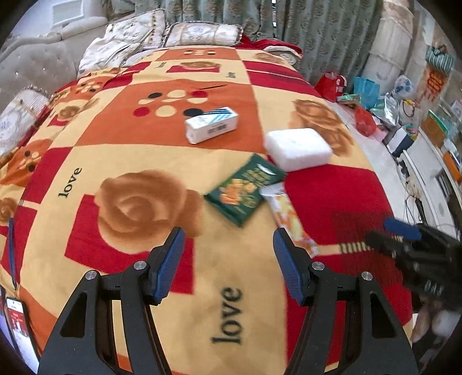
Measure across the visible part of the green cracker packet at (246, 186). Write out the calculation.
Real size ≈ 4.4 cm
Edges: (232, 174), (262, 200)
Size in the image = √((262 − 232)² + (200 − 174)²) = 40 px
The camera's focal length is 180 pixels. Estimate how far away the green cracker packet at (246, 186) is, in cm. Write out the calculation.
Depth = focal length × real size ÷ size in the image = 180 × 4.4 ÷ 40 = 19.8 cm
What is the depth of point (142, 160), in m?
0.214
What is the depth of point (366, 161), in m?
0.262
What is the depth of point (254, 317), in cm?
12.3
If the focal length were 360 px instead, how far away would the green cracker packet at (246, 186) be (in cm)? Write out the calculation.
Depth = focal length × real size ÷ size in the image = 360 × 4.4 ÷ 40 = 39.6 cm
